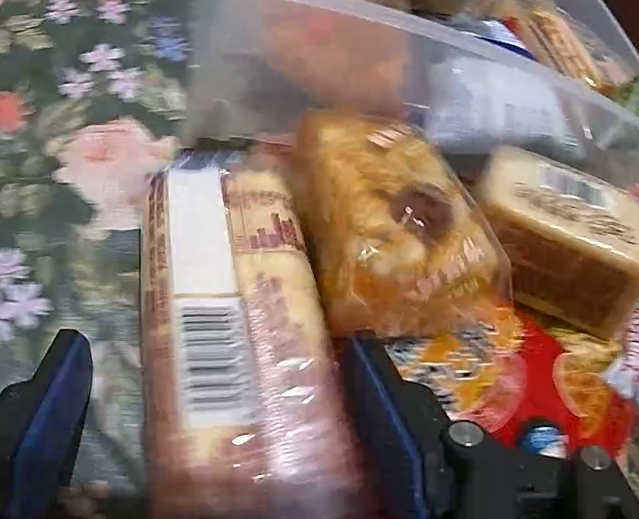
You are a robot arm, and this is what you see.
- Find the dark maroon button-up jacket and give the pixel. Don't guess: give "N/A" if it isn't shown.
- N/A
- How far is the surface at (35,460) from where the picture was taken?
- ~6.8 centimeters.
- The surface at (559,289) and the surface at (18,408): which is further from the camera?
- The surface at (559,289).
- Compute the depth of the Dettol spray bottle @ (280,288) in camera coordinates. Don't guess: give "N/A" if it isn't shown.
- N/A
